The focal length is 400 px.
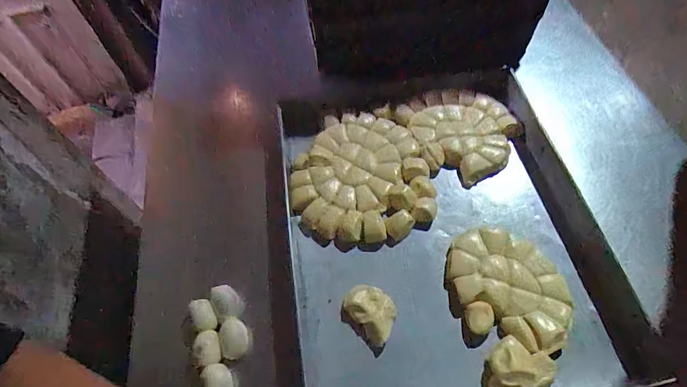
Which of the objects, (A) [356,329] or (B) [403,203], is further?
(B) [403,203]

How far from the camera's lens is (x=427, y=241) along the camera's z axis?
565 mm

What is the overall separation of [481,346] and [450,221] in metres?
0.17

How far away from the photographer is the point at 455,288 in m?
0.52

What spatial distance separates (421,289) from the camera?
53.9cm

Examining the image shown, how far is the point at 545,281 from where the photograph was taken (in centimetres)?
51.4

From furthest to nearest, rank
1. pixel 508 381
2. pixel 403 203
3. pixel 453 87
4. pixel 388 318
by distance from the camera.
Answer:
1. pixel 453 87
2. pixel 403 203
3. pixel 388 318
4. pixel 508 381

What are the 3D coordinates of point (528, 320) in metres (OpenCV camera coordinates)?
(0.233, 0.160, 0.490)

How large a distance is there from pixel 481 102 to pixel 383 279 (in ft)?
1.18

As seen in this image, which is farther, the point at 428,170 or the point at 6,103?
the point at 428,170

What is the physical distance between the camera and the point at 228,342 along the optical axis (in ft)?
1.67

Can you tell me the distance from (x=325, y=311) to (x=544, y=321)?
0.28 metres

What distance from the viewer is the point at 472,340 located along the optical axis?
50.6 centimetres

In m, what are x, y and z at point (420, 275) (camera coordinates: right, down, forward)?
(0.107, 0.113, 0.545)

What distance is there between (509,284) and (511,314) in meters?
0.04

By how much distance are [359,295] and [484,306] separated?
6.44 inches

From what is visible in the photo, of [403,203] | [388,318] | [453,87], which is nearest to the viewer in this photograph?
[388,318]

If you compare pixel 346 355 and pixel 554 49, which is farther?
pixel 554 49

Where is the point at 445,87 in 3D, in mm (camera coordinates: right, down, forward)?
(183, -189, 694)

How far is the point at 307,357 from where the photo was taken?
0.54m

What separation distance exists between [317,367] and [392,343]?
0.347 feet

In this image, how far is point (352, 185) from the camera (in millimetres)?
608

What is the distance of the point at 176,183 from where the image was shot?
0.59m
